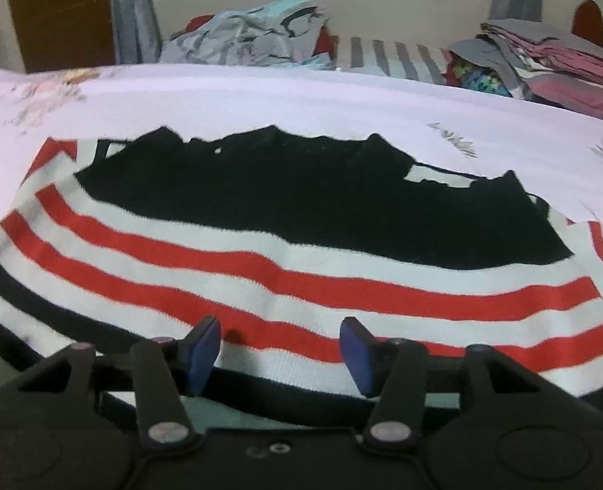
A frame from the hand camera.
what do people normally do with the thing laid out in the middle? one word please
wear
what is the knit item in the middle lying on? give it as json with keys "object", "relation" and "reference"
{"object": "knit garment", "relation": "on", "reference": "pale patterned surface"}
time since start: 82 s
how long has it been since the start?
it's been 82 seconds since the start.
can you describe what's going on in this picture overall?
a striped knit garment in black, white and red is laid out on a pale, flower-patterned surface, with a dark gripper in front of it. behind it there are more piles of cloth, some crumpled and some stacked.
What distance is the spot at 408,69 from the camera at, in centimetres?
123.5 centimetres.
